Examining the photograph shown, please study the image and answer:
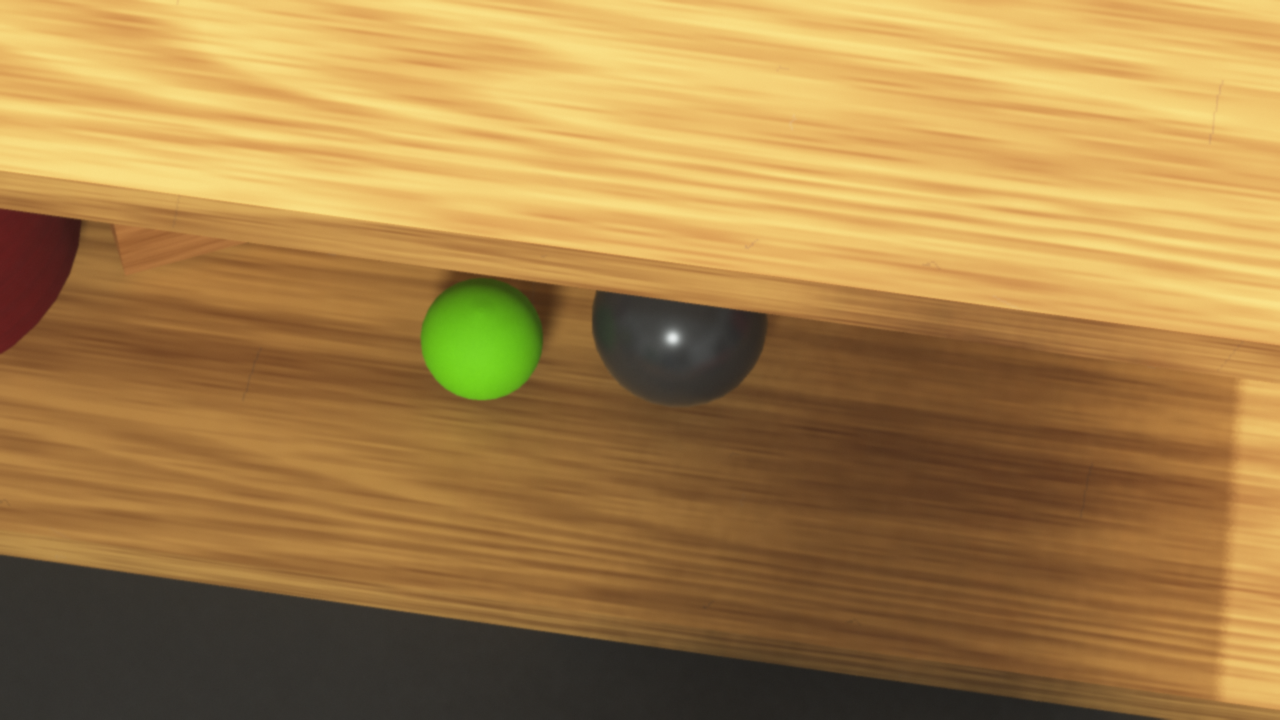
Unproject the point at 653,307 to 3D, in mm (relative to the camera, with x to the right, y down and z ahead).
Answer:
(3, -12, 753)

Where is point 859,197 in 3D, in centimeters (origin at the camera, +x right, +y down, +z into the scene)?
(4.0, -2.9, 62.1)

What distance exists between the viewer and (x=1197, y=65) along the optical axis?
63.6 centimetres

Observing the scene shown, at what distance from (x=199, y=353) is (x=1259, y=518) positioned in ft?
0.80

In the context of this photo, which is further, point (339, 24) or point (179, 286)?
point (179, 286)

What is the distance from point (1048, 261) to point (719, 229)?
0.06 m

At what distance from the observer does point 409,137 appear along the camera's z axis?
624mm

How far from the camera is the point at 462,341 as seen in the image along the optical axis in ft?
2.50

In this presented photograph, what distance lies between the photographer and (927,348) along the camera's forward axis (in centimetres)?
79.3

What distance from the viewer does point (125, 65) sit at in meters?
0.63

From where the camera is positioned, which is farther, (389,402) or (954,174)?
(389,402)

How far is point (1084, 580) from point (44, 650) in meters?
0.23

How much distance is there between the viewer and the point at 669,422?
783 millimetres

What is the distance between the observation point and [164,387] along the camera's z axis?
2.568 ft

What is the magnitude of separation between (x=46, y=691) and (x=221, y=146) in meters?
0.19

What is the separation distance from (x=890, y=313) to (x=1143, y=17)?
0.253 ft

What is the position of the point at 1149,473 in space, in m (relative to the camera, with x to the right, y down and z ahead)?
(0.116, 0.026, 0.780)

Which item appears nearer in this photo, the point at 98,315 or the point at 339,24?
the point at 339,24

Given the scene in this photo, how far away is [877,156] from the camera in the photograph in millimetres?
625

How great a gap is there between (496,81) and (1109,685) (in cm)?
21.9

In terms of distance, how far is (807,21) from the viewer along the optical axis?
0.64 meters
